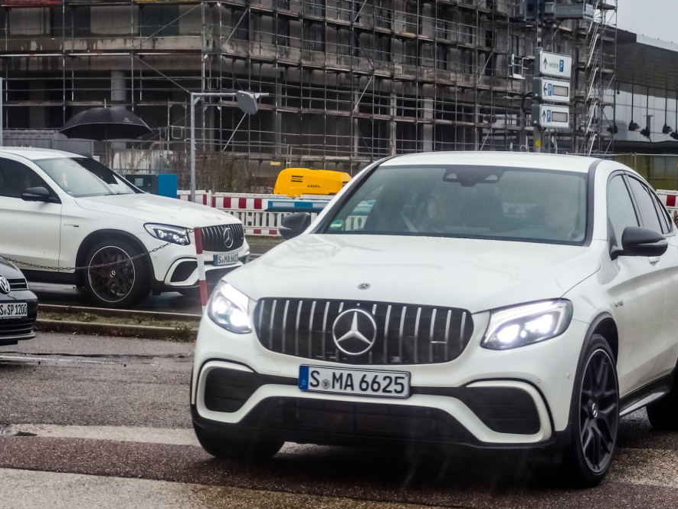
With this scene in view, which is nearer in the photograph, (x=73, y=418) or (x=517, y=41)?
(x=73, y=418)

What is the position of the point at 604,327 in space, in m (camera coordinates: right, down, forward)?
(1.20, 0.33, 5.96)

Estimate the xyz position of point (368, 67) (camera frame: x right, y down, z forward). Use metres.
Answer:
(1.22, -7.65, 54.42)

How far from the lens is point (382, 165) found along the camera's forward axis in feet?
23.9

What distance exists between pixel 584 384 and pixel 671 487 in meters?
0.64

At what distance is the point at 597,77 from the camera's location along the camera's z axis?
209 feet

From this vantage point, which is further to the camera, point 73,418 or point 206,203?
point 206,203

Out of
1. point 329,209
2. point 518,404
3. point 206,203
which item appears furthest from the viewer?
point 206,203

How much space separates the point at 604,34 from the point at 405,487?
57938mm

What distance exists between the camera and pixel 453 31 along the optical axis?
197ft

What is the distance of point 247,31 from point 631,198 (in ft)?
139

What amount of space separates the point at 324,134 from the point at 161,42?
819 cm

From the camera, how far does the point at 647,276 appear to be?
269 inches

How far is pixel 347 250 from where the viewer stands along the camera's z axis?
6.23 metres

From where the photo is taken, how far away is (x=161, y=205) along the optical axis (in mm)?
14732

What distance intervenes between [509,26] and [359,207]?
5726 cm

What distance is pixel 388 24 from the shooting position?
184ft

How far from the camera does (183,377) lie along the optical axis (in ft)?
32.4

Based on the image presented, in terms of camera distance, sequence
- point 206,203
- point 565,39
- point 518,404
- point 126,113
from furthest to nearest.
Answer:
point 565,39
point 126,113
point 206,203
point 518,404

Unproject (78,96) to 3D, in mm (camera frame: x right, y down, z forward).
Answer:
(-9550, -5802, 49273)

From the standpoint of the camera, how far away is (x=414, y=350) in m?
5.45

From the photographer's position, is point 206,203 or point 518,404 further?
point 206,203

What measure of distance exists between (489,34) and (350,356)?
58889 millimetres
